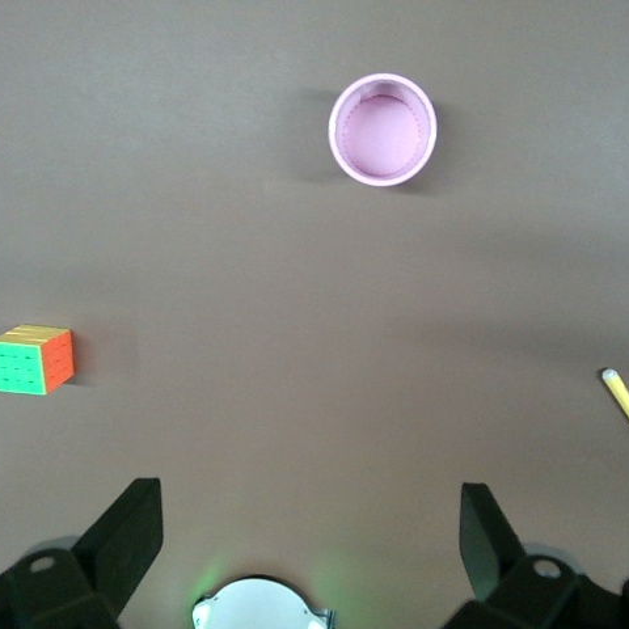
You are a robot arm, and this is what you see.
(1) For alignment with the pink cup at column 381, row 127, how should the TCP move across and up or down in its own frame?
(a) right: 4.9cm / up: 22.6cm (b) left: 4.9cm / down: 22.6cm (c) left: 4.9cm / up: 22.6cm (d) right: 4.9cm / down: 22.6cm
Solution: a
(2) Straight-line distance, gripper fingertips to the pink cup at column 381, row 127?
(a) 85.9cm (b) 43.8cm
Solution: b
